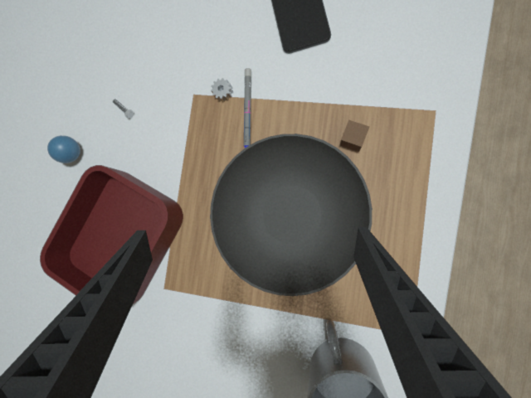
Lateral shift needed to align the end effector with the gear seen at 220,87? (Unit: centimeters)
5.8 cm left, more or less.

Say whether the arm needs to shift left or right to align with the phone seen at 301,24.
Right, as far as I can tell.

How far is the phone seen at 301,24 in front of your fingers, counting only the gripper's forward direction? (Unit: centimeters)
Roughly 40.7 cm ahead of the tips.

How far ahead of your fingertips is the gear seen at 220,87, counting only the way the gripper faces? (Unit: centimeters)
Roughly 37.8 cm.

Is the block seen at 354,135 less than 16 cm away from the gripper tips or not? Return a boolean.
false

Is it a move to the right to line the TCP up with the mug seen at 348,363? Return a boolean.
true

